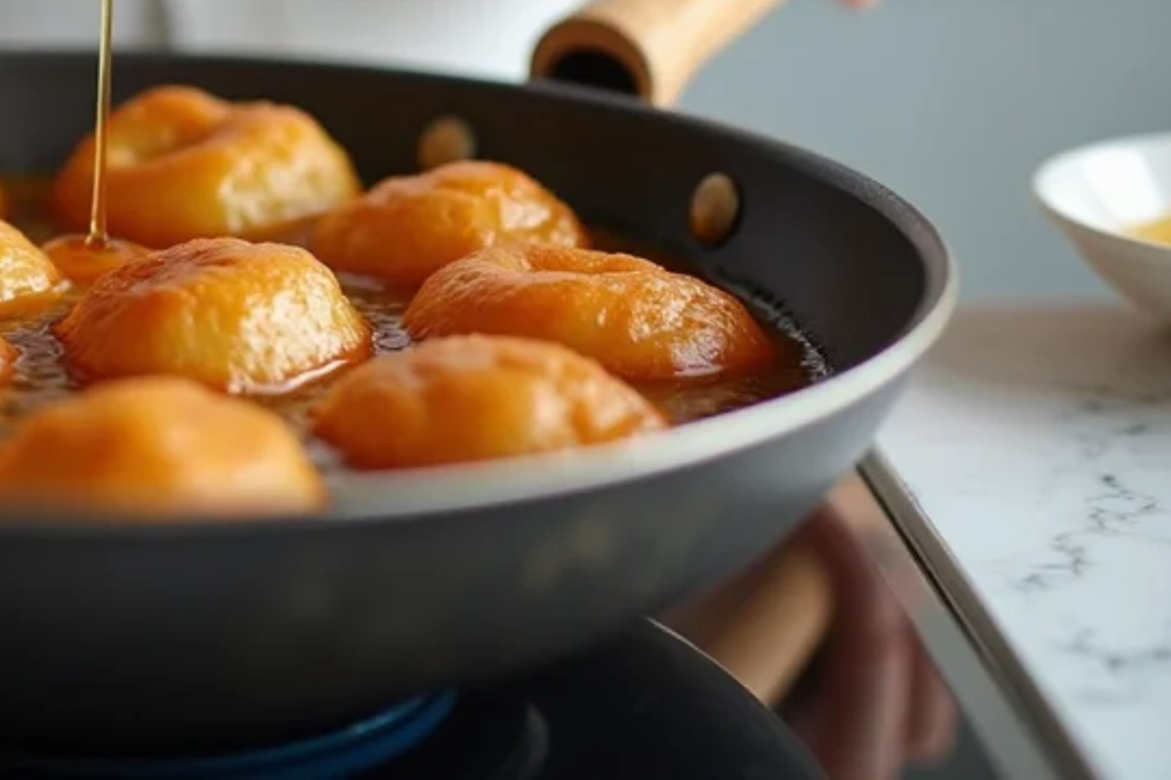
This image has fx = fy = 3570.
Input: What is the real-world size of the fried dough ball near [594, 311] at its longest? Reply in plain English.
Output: The actual length of the fried dough ball near [594, 311] is close to 0.062 meters.
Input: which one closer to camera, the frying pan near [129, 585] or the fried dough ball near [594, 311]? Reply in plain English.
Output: Of the frying pan near [129, 585] and the fried dough ball near [594, 311], the camera is closer to the frying pan.
